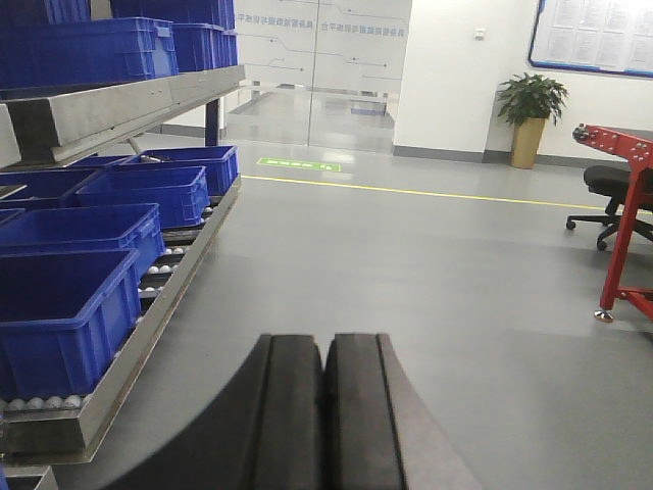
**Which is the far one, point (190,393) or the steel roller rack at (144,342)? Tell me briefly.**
Point (190,393), by depth.

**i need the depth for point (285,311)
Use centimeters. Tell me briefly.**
Estimated at 202 centimetres.

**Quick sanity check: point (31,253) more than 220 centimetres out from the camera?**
no

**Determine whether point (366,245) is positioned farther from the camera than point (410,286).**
yes

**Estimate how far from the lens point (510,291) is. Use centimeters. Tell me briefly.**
About 238 centimetres from the camera.

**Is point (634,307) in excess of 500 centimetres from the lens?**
no

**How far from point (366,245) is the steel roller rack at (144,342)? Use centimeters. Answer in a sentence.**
It's about 175 centimetres.

